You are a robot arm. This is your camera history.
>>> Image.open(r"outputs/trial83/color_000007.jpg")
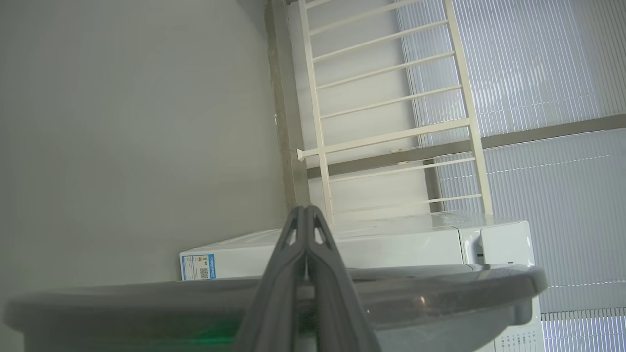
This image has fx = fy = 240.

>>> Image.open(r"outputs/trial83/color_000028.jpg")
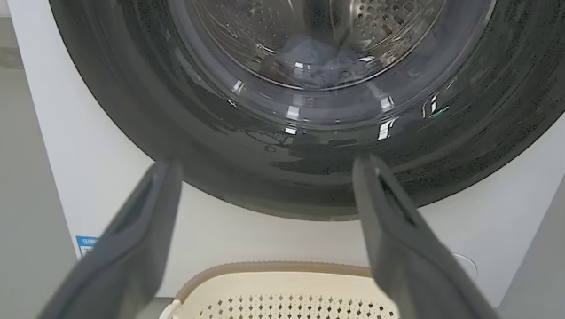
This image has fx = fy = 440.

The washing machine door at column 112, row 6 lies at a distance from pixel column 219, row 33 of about 9.9 cm.
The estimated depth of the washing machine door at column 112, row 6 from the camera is 33.8 cm.
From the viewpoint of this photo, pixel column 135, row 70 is 37.1 cm away.
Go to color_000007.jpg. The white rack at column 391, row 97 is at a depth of 112.2 cm.
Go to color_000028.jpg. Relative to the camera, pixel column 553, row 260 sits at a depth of 70.5 cm.
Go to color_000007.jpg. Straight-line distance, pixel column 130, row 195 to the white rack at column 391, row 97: 107.1 cm.
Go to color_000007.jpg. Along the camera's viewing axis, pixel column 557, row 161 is 92.8 cm out.
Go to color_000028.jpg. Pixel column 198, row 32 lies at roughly 39.1 cm from the camera.
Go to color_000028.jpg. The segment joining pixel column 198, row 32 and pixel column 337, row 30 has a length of 13.2 cm.
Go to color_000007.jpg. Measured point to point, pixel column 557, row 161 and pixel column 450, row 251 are 95.2 cm apart.
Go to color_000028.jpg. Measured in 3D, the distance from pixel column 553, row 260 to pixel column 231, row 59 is 61.5 cm.
